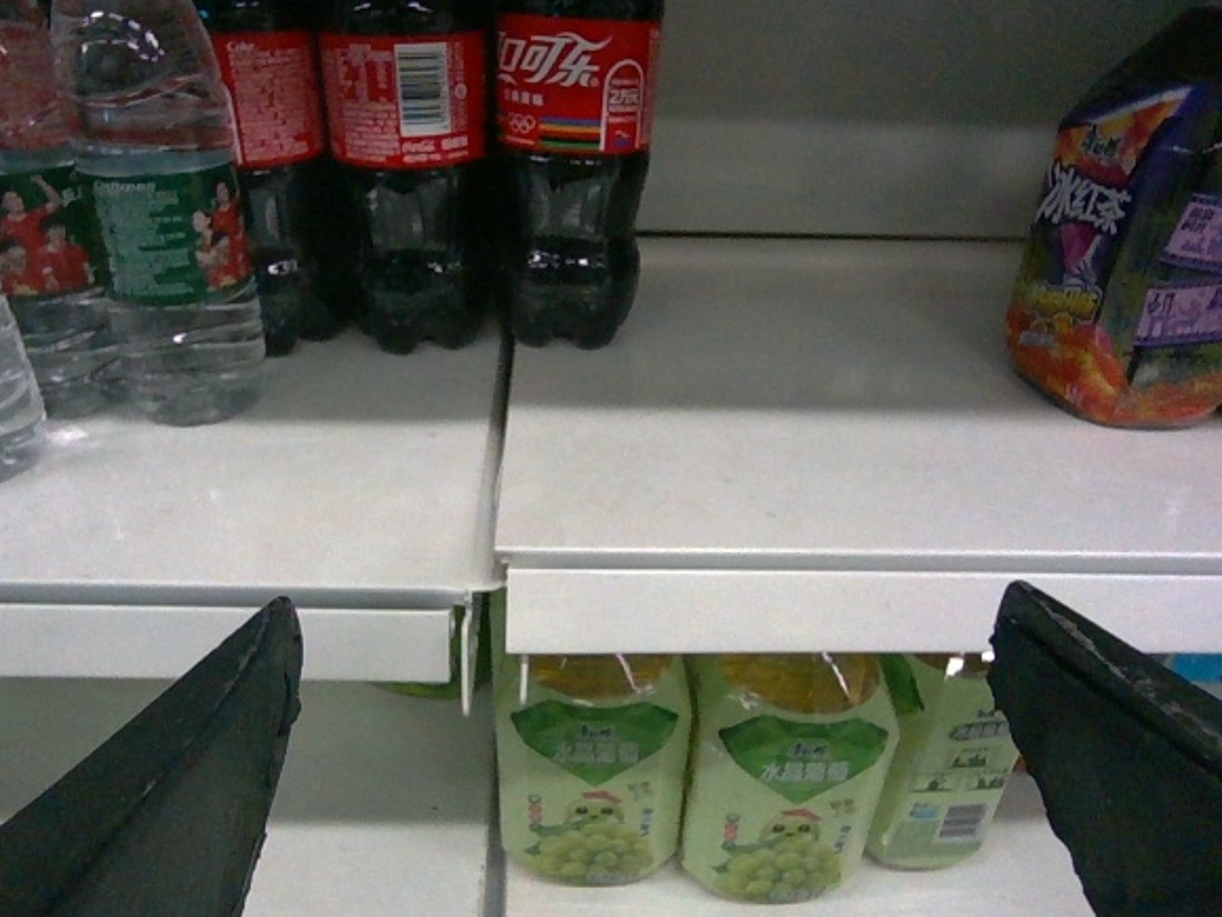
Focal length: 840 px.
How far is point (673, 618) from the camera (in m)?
0.29
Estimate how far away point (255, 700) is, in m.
0.09
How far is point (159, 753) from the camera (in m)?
0.07
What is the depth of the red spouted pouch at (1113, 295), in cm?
35.7
